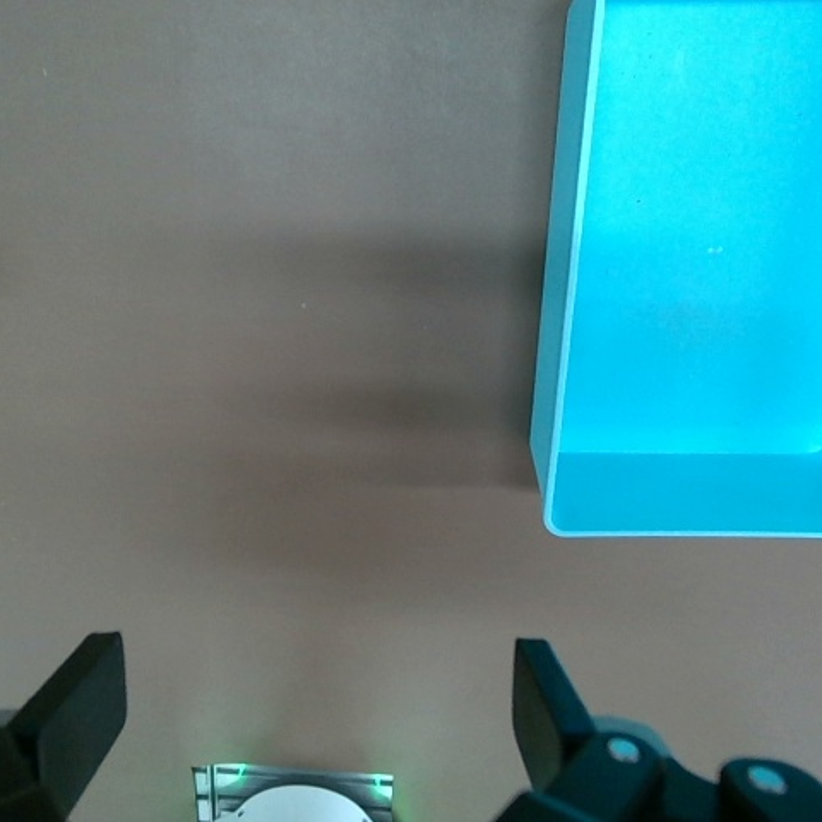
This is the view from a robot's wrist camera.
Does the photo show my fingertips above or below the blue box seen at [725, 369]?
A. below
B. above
A
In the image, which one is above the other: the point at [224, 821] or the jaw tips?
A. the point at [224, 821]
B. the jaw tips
B
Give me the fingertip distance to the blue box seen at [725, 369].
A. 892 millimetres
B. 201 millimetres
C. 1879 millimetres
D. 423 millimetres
D
